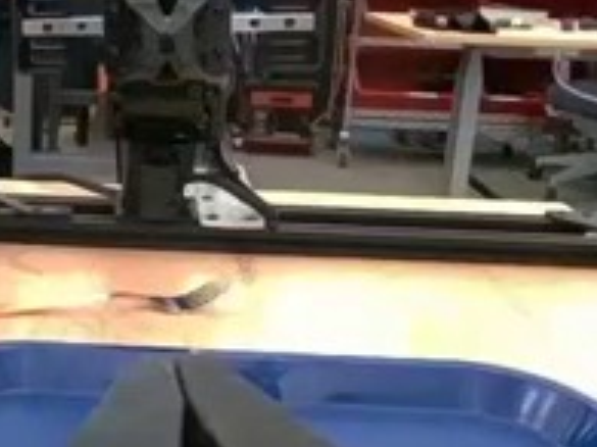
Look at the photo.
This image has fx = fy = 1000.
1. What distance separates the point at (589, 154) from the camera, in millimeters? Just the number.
4267
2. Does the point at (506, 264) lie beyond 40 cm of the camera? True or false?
True.
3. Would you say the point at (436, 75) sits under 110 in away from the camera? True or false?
False.
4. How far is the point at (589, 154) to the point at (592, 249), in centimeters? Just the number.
360.3
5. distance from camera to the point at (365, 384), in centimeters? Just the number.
52.2
